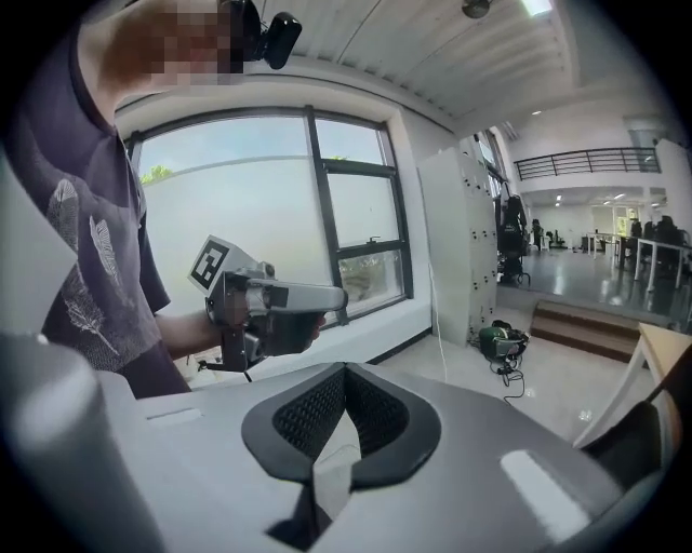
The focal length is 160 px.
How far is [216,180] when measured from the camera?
99.8cm

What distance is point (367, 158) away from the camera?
4.985 feet

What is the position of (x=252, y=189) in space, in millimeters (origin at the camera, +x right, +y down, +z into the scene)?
(-770, -768, 1132)

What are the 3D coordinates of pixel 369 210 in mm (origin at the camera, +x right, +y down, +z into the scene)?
(233, -745, 1581)

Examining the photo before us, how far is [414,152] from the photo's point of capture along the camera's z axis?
4.506 feet

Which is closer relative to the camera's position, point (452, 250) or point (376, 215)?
point (452, 250)

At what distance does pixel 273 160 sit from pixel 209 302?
156.3 centimetres

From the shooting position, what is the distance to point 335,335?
1.398 meters

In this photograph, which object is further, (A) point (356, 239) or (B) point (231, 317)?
(A) point (356, 239)

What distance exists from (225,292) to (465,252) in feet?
5.235

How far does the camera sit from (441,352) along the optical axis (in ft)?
4.509

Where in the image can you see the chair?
[649, 432]

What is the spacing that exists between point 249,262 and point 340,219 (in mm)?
1391

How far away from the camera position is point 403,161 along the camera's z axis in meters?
1.486

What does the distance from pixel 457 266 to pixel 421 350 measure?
35.59 inches

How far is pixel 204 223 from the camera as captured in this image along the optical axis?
39.77 inches

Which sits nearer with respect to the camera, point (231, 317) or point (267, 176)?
point (231, 317)

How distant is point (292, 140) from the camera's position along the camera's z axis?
1194 millimetres
